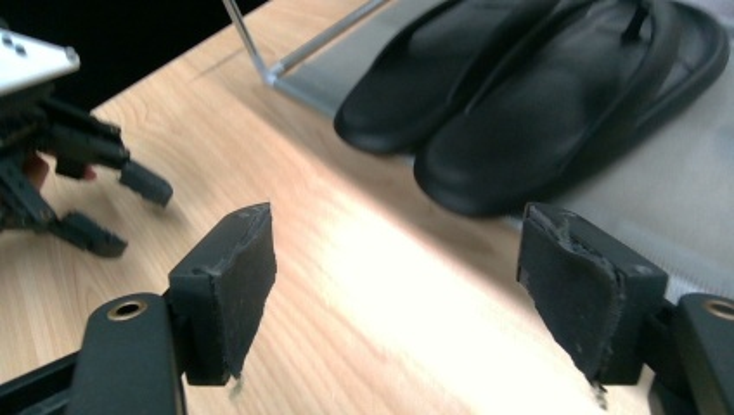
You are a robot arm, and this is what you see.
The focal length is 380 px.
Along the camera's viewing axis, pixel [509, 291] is 8.8 in out.
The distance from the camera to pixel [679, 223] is 8.6 in.
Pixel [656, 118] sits 9.5 in from the camera.
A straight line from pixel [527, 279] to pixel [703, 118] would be 10.4 in long.
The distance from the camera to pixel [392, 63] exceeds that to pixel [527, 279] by 8.6 in.
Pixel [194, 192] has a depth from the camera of 13.0 in.
